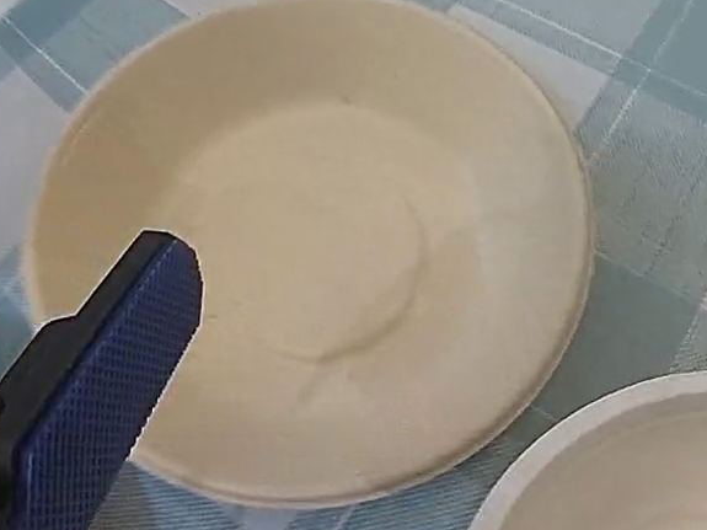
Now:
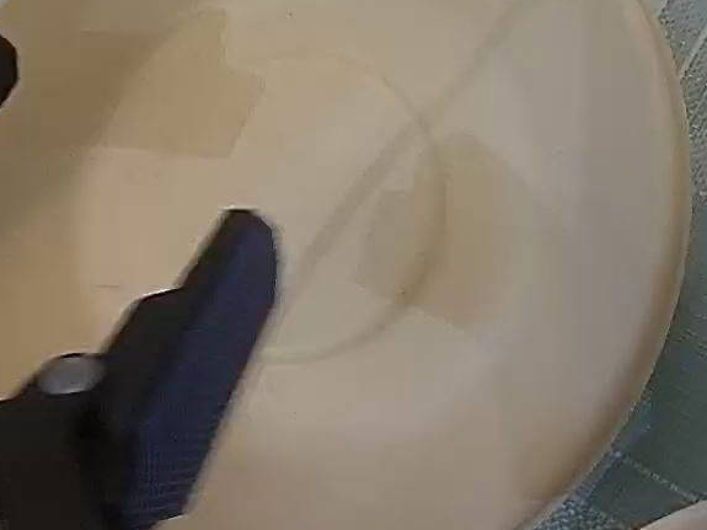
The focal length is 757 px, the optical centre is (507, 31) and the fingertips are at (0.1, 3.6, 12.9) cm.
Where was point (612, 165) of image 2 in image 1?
[542, 222]
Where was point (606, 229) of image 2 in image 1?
[539, 260]
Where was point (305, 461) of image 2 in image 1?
[311, 426]
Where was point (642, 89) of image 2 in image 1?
[561, 177]
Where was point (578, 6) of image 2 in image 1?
[518, 128]
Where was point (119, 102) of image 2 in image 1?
[172, 190]
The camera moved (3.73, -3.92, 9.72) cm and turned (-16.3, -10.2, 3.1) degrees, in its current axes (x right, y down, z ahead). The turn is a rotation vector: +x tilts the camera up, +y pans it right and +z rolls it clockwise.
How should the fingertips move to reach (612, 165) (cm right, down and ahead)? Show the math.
Same point in image 1: (542, 222)
Lens distortion: small
Without the rotation = (542, 222) rotated by (16.3, 10.2, -3.1) degrees = (682, -2)
Disparity in y = -2 - 165 = -167 px
Pixels from centre = -2 - 31 = -33 px
Depth = (focal length * move down - pixels from centre * move ahead) / disparity = (757 * (-3.92) - (-33) * 9.72) / (-167) = (-2967.44 - (-320.76)) / (-167) = -2646.68 / (-167) = 15.8 cm
Right of the camera = (x - centre x) * depth / focal length = (612 - 507) * 15.8 / 757 = 2.2 cm
Down from the camera = (y - centre y) * depth / focal length = (165 - 31) * 15.8 / 757 = 2.8 cm
Offset = (right, down, depth) - fingertips = (2.2, 2.8, 15.8) - (0.1, 3.6, 12.9) = (2.1, -0.8, 2.9) cm
Between the fingers? no
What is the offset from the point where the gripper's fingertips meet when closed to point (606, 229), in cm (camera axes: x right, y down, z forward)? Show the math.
Same point in image 1: (539, 260)
Lens distortion: small
Without the rotation = (539, 260) rotated by (16.3, 10.2, -3.1) degrees = (679, 35)
Disparity in y = 35 - 229 = -194 px
Pixels from centre = 35 - 31 = 4 px
Depth = (focal length * move down - pixels from centre * move ahead) / disparity = (757 * (-3.92) - 4 * 9.72) / (-194) = (-2967.44 - 38.88) / (-194) = -3006.32 / (-194) = 15.5 cm
Right of the camera: about 2.1 cm
Down from the camera: about 4.2 cm
Offset = (right, down, depth) - fingertips = (2.1, 4.2, 15.5) - (0.1, 3.6, 12.9) = (2.0, 0.6, 2.6) cm
Between the fingers? no
